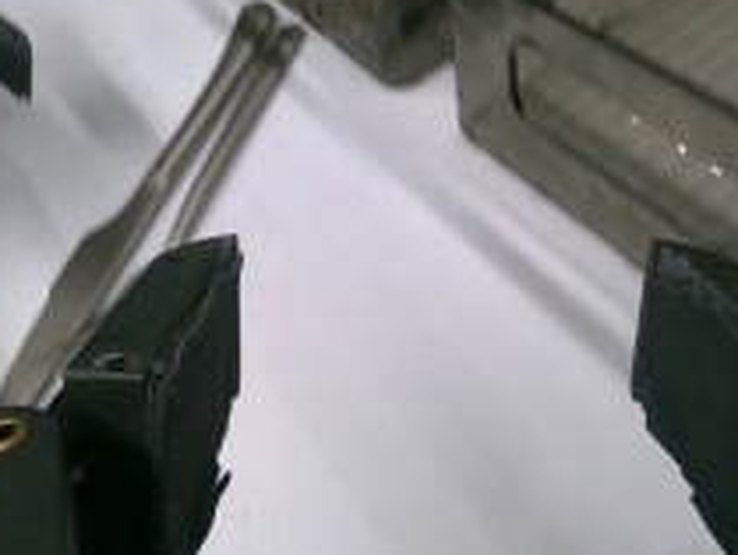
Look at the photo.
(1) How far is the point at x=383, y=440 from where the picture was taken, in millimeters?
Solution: 218
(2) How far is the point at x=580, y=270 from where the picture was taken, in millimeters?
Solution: 240
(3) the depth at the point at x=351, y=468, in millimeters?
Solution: 214
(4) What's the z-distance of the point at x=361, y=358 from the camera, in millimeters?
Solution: 234
